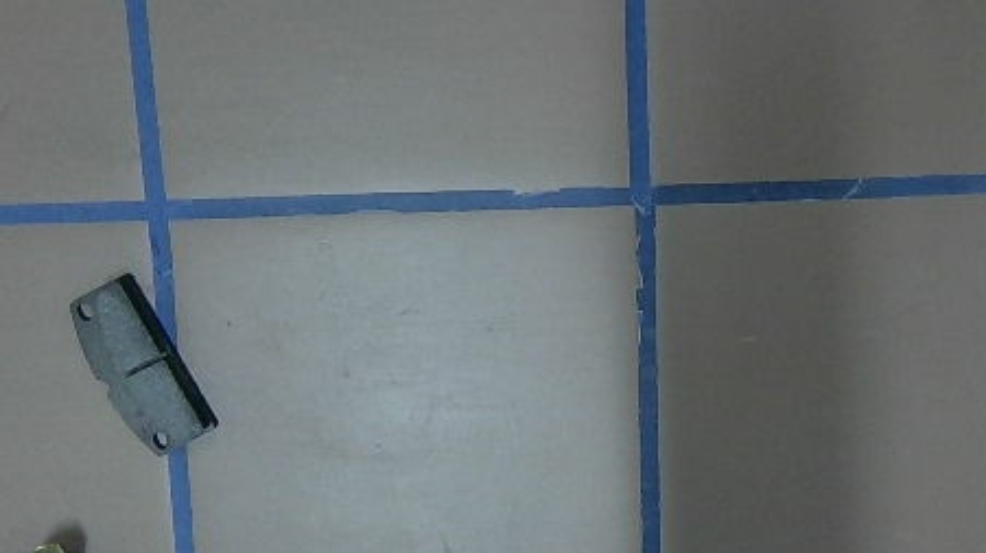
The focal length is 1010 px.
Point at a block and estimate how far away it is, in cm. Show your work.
Position in the image: (143, 396)
Edge pixels: (93, 288), (183, 444)
Apparent span = √((183 − 93)² + (444 − 288)²) = 180 px
Real span ≈ 8.9 cm
Depth = focal length × real span / apparent span = 1010 × 8.9 / 180 = 49.9 cm
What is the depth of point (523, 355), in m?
0.511
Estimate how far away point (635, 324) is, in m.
0.509
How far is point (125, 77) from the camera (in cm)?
49.3
